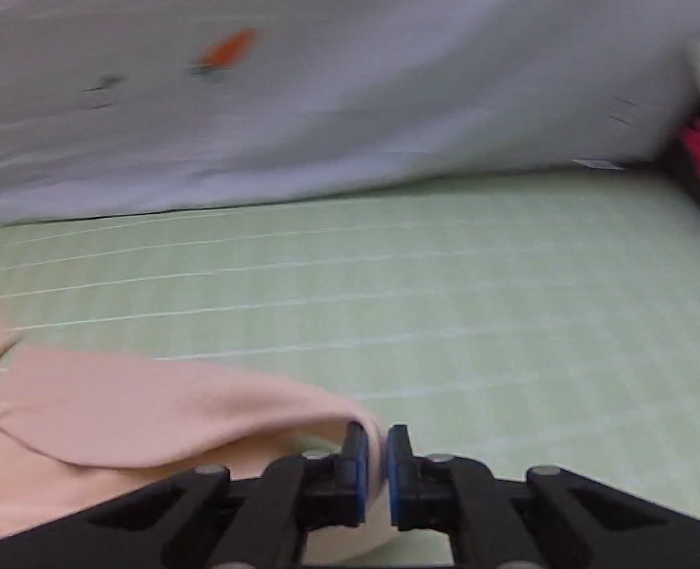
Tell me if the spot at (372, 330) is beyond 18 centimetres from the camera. yes
